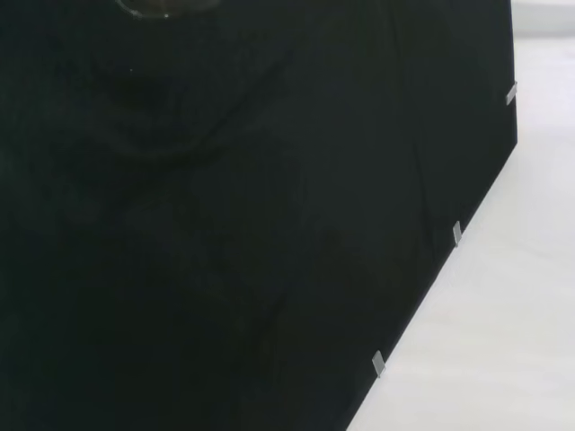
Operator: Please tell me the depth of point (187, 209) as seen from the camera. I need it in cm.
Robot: 43.4
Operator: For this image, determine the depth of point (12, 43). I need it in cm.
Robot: 30.7
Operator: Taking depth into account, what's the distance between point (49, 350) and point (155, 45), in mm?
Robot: 218
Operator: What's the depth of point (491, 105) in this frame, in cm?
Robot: 89.1
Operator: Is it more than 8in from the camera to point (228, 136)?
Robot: yes
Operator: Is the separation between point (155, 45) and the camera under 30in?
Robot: yes
